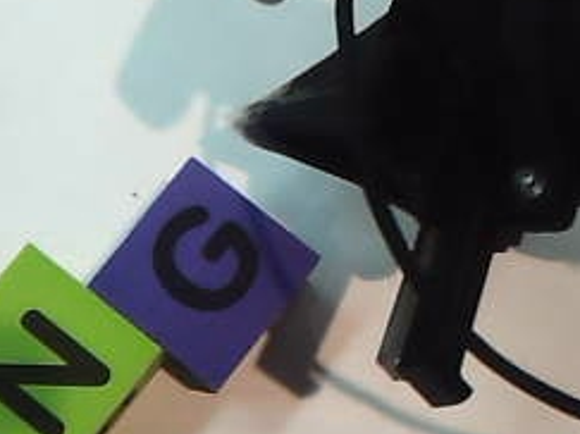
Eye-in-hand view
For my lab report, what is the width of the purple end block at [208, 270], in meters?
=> around 0.049 m
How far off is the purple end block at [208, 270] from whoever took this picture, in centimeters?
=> around 31.9 cm
